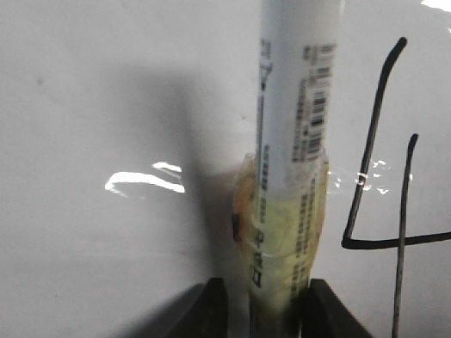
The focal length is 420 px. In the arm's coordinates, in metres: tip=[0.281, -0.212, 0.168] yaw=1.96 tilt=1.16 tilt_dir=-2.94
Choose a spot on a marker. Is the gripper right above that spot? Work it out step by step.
Marker: pixel (290, 172)
Where the gripper would land: (267, 309)
Offset right in the picture ≈ -0.015 m (measured in the arm's xy plane; from this camera angle, the point appears right of the landing spot)
Offset up in the picture ≈ 0.007 m
Picture right, in the arm's axes = (cos(yaw), sin(yaw)) = (cos(1.96), sin(1.96)) = (-0.379, 0.925)
Picture up, in the arm's axes = (-sin(yaw), cos(yaw)) = (-0.925, -0.379)
Move = offset right × picture right + offset up × picture up = -0.015 × (-0.379, 0.925) + 0.007 × (-0.925, -0.379) = (-0.001, -0.017) m
Goal = tip + move = (0.281, -0.212) + (-0.001, -0.017) = (0.280, -0.229) m
Length of the move = √((-0.001)² + (-0.017)²) = 0.017 m
Lined up (within 0.02 m)? 0.017 < 0.02, so yes
